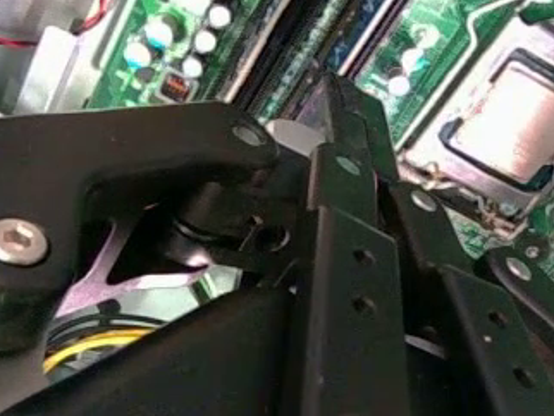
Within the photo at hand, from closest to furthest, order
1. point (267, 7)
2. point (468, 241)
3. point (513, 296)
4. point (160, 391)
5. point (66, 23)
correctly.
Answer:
1. point (160, 391)
2. point (513, 296)
3. point (267, 7)
4. point (66, 23)
5. point (468, 241)

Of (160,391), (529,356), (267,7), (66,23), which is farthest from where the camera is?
(66,23)

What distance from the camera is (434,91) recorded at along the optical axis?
0.204 metres

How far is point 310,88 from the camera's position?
0.658 ft

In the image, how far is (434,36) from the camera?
7.70 inches

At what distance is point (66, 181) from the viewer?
87 millimetres

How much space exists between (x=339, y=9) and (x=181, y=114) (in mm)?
91

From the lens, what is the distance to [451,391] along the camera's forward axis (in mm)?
90

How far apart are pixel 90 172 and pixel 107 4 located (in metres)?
0.133

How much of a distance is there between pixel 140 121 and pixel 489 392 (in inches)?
2.50

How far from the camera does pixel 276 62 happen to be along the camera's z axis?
0.197 metres

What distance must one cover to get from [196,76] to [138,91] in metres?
0.026

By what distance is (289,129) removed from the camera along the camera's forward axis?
14.2 centimetres

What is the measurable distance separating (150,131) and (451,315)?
2.07 inches

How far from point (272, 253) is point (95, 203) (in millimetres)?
31

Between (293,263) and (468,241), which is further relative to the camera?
(468,241)

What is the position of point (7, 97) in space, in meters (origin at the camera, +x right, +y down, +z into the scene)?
(-0.092, -0.038, 0.232)

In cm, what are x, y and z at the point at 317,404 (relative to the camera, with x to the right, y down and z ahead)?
(0.4, 1.9, 6.9)

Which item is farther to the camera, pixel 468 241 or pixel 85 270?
pixel 468 241

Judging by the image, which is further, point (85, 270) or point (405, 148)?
point (405, 148)

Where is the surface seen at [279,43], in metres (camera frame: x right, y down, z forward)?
(0.001, -0.047, 0.193)

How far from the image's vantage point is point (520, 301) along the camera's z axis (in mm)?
114

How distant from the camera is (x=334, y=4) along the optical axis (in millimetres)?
188
